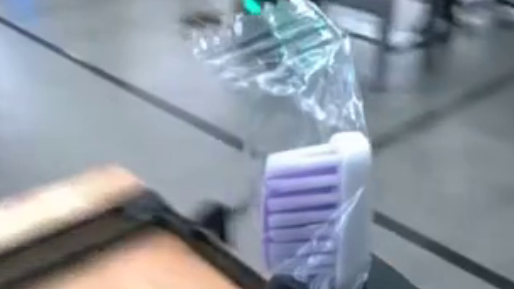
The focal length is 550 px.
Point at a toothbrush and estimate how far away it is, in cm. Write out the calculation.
Position in the image: (315, 200)
Edge pixels: (262, 220), (369, 220)
Span in pixels = 369 - 262 = 107 px
True span ~ 1.7 cm
Depth = focal length * true span / span in pixels = 550 * 1.7 / 107 = 8.7 cm
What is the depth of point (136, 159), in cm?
261.9
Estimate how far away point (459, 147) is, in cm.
279.0
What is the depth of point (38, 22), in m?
4.551
